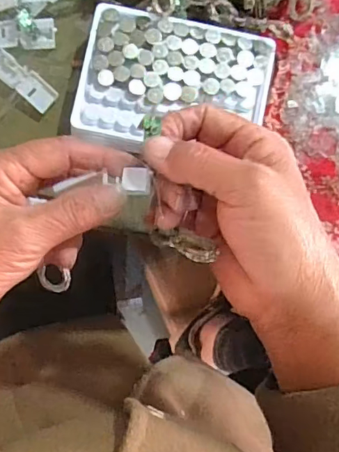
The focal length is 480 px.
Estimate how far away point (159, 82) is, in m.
0.33
